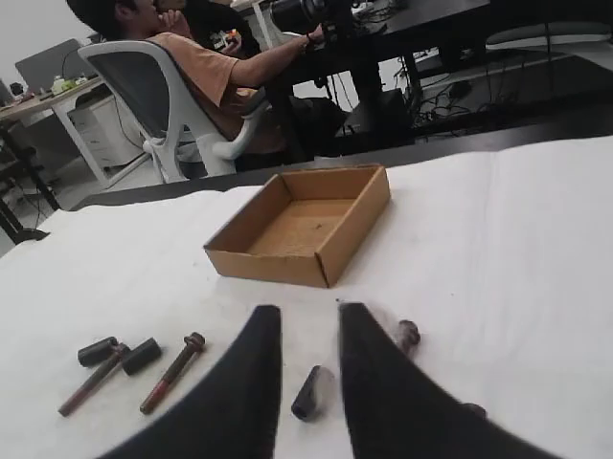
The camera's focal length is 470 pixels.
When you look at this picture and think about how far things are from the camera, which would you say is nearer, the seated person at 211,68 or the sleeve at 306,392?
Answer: The sleeve
